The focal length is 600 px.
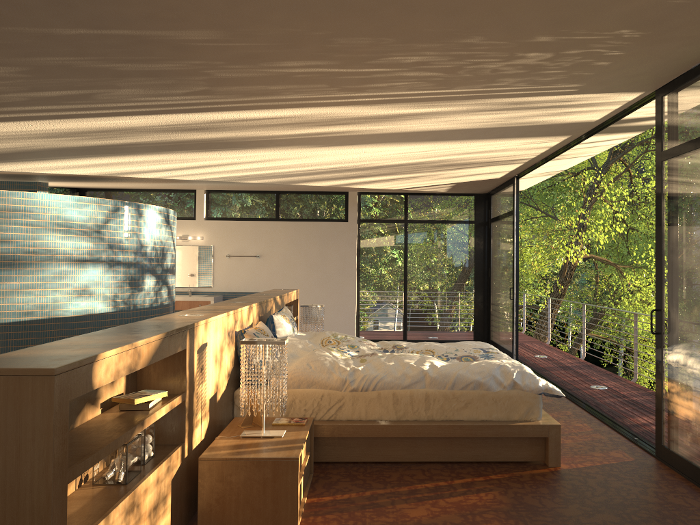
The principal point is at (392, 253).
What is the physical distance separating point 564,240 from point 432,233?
2763 millimetres

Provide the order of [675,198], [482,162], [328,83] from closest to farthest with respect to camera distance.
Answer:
[328,83] < [675,198] < [482,162]

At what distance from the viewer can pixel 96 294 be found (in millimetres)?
4243

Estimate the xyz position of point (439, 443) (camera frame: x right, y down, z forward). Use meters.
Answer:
(0.31, 1.23, 3.91)

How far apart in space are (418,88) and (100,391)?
82.6 inches

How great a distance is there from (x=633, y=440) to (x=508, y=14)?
335cm

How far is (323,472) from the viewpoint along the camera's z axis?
3.70 meters

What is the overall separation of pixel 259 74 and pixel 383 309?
751 cm

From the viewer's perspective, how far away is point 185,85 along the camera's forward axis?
2628mm

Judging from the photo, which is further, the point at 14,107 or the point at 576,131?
the point at 576,131

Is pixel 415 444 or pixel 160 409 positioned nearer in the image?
pixel 160 409

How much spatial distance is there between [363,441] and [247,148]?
207 cm

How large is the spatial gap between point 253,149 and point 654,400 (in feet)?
14.3

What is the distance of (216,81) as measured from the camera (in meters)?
2.62

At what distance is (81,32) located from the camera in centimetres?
197

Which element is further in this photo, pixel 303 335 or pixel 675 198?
pixel 303 335

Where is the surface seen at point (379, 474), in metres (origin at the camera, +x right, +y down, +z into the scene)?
(-0.08, 1.35, 3.67)

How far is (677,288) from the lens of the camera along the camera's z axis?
12.5 feet

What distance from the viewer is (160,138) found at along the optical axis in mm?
3449

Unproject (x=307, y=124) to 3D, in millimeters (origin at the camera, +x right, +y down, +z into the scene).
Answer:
(-508, -774, 3615)

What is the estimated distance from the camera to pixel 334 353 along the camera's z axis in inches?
168

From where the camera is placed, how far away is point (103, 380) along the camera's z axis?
200 centimetres

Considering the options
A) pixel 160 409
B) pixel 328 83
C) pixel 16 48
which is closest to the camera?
pixel 16 48
